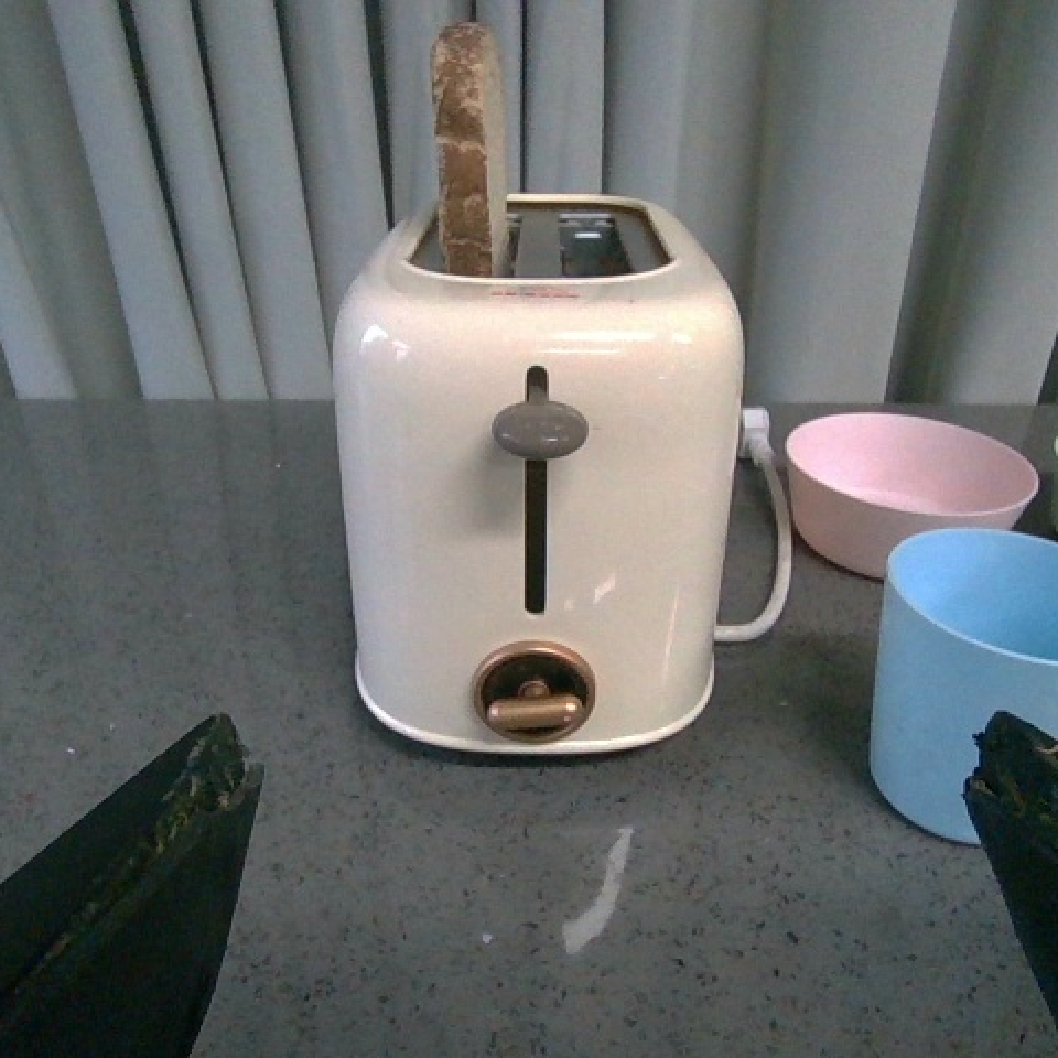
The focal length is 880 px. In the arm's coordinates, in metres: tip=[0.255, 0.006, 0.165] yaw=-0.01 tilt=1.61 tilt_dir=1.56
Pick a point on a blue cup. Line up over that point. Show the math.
Blue cup: pixel (1003, 673)
Where the gripper would land: below the image
Offset right in the image ~ 0.125 m
Offset up in the image ~ 0.112 m
Image right, in the arm's axes = (cos(yaw), sin(yaw)) = (cos(-0.01), sin(-0.01)) = (1.000, -0.010)
Image up, in the arm's axes = (-sin(yaw), cos(yaw)) = (0.010, 1.000)
Move = offset right * image right + offset up * image up = 0.125 * (1.000, -0.010) + 0.112 * (0.010, 1.000) = (0.126, 0.111) m
Goal = tip + move = (0.255, 0.006) + (0.126, 0.111) = (0.381, 0.117) m
Distance to move = sqrt(0.126**2 + 0.111**2) = 0.168 m
Lined up before the move (within 0.02 m)? 0.168 >= 0.02, so no
